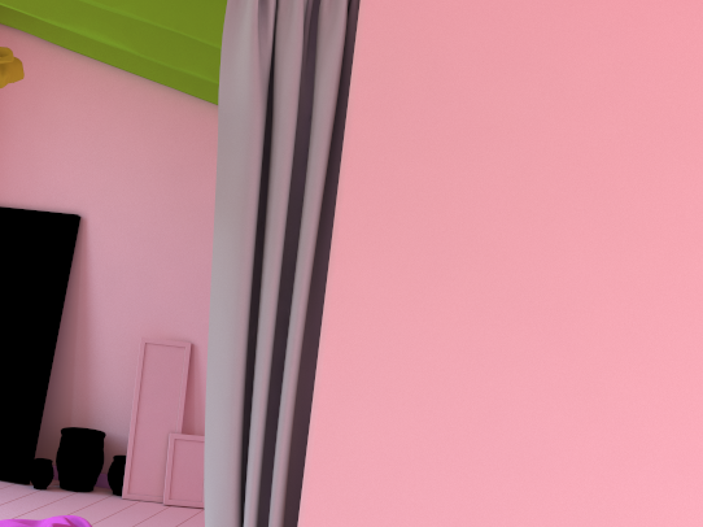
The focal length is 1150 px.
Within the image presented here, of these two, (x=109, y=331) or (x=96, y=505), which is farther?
(x=109, y=331)

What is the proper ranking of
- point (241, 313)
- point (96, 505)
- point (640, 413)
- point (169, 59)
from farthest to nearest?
point (96, 505), point (169, 59), point (241, 313), point (640, 413)

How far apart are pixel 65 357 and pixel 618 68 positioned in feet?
23.9

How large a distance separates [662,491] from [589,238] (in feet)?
2.07

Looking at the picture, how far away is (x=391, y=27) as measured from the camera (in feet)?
9.79

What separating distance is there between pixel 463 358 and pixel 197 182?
660cm

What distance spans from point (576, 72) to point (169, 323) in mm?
6752

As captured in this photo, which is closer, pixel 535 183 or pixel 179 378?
pixel 535 183

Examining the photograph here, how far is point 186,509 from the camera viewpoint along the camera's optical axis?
8.88 m

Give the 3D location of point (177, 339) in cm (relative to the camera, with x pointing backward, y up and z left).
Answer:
(-925, -62, 142)

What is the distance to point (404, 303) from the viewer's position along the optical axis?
9.67ft

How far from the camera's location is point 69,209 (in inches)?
372

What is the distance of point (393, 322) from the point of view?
9.68ft

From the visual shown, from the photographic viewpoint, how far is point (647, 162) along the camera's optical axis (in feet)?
9.44

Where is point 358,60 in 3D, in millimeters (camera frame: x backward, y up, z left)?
(-2993, 525, -17)

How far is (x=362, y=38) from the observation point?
118 inches

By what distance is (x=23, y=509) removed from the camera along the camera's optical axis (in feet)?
26.6

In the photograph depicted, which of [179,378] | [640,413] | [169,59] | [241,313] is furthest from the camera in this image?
[179,378]

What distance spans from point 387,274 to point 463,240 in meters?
0.21

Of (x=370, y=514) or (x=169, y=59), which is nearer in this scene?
(x=370, y=514)

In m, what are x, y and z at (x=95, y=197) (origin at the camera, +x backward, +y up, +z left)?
(-9.41, 0.54, 2.13)

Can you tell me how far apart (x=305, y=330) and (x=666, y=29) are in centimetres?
121

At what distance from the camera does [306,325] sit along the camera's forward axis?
320 cm
